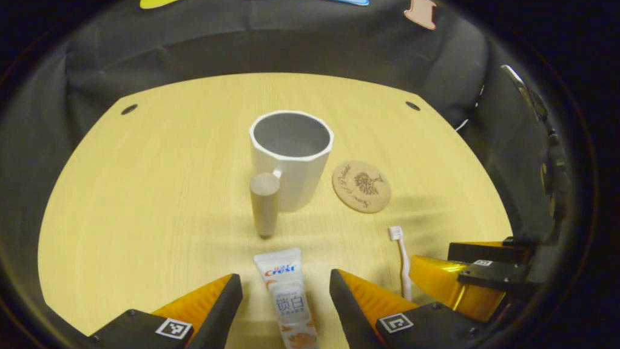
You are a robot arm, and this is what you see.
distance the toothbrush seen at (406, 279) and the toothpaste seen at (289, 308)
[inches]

5.4in.

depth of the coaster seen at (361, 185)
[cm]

26.0cm.

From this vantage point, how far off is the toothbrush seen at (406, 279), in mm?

170mm.

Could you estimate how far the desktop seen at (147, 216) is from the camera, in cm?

17.5cm.

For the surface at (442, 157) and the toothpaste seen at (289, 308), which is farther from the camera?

The surface at (442, 157).

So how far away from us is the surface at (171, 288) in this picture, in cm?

12.6cm.

